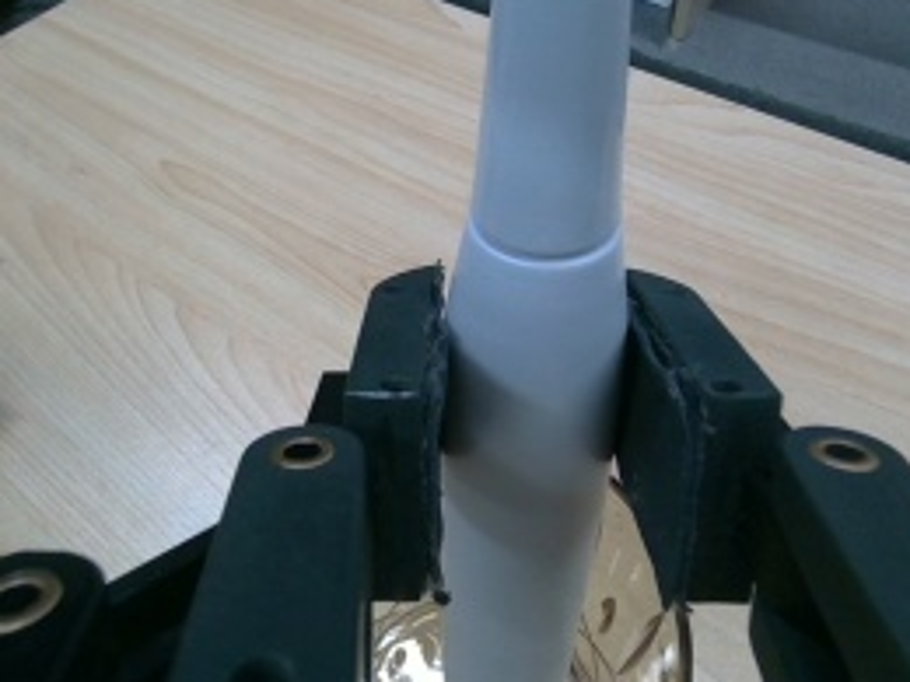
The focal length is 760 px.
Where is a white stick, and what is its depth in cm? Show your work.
Position in the image: (537, 313)
Edges: (457, 281), (621, 285)
Size in pixels = √((621 − 457)² + (285 − 281)²) = 164 px
Real size ≈ 1.9 cm
Depth = focal length × real size ÷ size in pixels = 760 × 1.9 ÷ 164 = 8.8 cm
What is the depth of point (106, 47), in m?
0.416
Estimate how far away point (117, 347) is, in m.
0.288
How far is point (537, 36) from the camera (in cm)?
7.4
